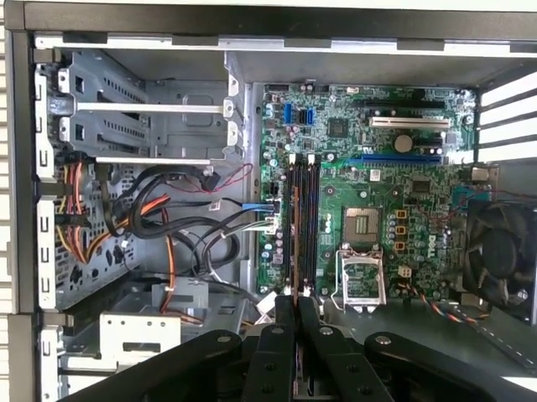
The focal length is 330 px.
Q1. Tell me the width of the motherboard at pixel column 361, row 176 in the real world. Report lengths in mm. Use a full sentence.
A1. The physical width of the motherboard at pixel column 361, row 176 comes out to 245mm.

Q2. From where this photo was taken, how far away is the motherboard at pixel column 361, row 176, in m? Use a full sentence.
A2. The motherboard at pixel column 361, row 176 is at a depth of 0.379m.

